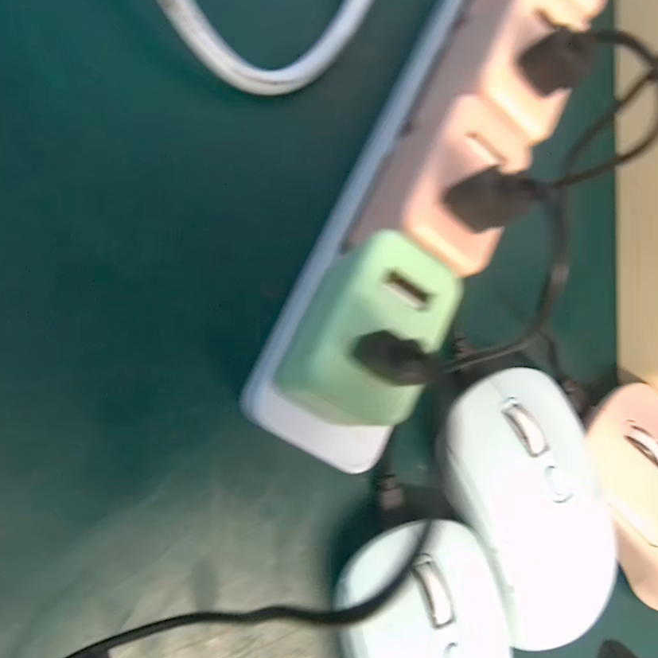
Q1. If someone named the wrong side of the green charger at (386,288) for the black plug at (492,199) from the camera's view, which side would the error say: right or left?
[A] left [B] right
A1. A

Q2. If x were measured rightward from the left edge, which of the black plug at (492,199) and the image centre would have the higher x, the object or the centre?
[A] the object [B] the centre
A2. A

